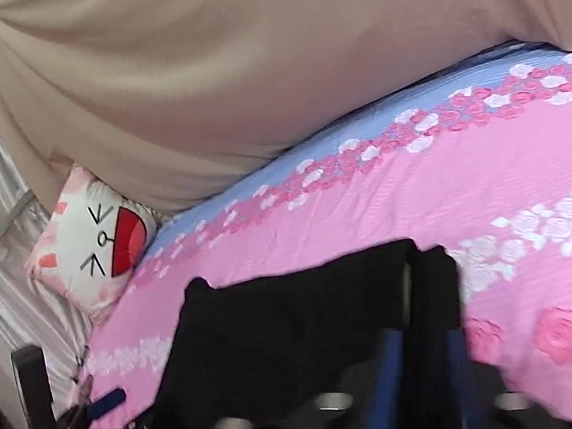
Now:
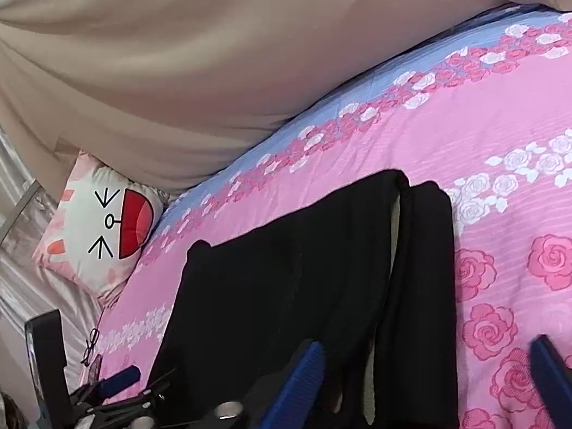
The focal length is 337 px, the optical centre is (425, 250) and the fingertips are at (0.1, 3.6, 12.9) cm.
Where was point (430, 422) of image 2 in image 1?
out of view
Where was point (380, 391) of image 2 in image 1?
out of view
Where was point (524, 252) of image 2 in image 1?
[531, 325]
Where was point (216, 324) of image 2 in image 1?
[218, 374]
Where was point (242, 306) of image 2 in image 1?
[244, 360]
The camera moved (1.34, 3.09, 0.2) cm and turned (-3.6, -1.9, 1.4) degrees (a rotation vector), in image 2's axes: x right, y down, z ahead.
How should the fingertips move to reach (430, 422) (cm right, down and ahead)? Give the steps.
Same point in image 1: out of view, so can't triangulate
Depth: about 13.5 cm
Right of the camera: about 0.2 cm
Down from the camera: about 7.6 cm
Offset = (right, down, depth) - fingertips = (0.2, 7.6, 13.5) - (0.1, 3.6, 12.9) = (0.1, 4.0, 0.6) cm
Between the fingers? no
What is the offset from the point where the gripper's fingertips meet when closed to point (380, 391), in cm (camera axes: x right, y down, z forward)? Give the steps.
Same point in image 1: out of view, so can't triangulate
Depth: about 14.1 cm
Right of the camera: about -2.0 cm
Down from the camera: about 6.3 cm
Offset = (right, down, depth) - fingertips = (-2.0, 6.3, 14.1) - (0.1, 3.6, 12.9) = (-2.1, 2.7, 1.2) cm
Between the fingers? no
